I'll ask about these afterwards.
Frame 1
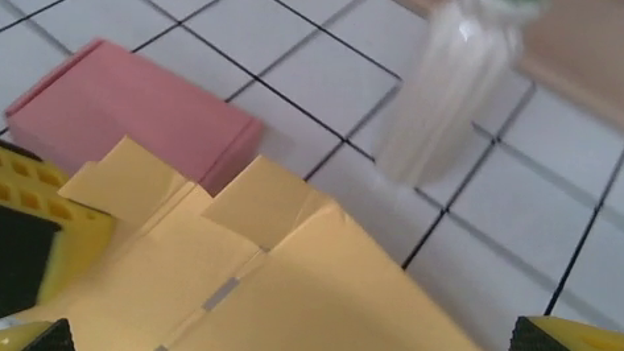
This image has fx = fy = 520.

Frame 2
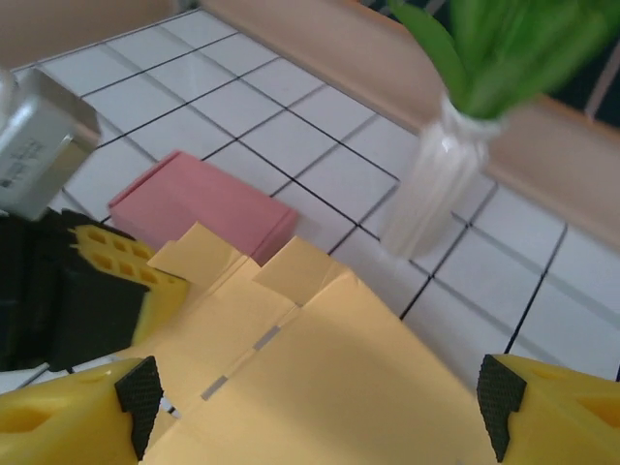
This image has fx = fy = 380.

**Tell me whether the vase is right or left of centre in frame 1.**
right

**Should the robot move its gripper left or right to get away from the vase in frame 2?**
left

